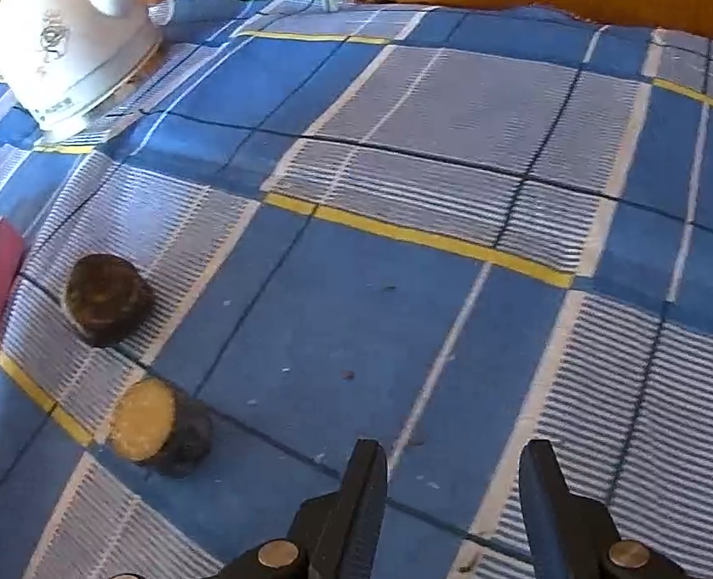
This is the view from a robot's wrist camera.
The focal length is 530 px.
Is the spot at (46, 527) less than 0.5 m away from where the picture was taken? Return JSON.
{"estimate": true}
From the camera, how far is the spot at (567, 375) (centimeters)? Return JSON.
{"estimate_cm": 18.0}
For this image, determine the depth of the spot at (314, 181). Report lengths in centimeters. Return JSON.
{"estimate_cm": 27.6}
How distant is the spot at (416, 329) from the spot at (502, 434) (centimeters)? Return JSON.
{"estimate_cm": 5.6}
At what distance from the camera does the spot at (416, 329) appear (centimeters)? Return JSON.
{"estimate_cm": 21.0}
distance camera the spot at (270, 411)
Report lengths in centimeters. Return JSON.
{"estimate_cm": 20.8}
